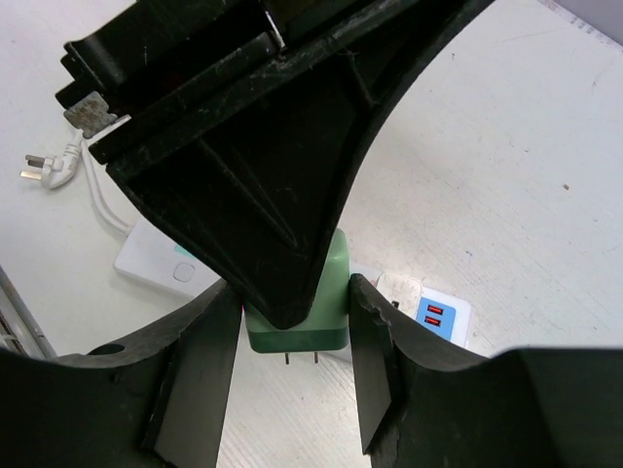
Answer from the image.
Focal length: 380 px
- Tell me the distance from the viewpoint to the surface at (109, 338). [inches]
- The surface at (109, 338) sits about 12.9 inches away.
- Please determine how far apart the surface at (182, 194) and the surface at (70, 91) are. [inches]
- It comes to 1.3 inches.
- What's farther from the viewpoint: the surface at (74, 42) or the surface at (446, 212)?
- The surface at (446, 212) is deeper.
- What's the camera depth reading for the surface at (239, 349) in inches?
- About 12.9 inches from the camera.
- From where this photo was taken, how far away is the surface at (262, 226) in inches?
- Estimated at 4.4 inches.
